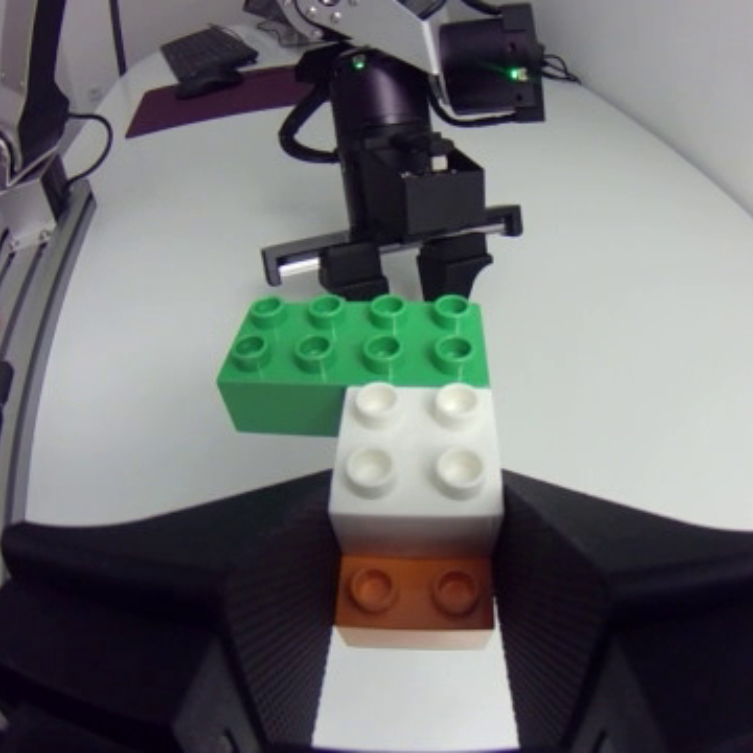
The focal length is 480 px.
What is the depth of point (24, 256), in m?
0.317
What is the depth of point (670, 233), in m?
0.495
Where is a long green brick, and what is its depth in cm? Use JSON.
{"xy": [358, 358], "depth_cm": 11.2}
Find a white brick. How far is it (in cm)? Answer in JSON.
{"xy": [415, 465], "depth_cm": 9.0}
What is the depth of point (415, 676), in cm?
20.0
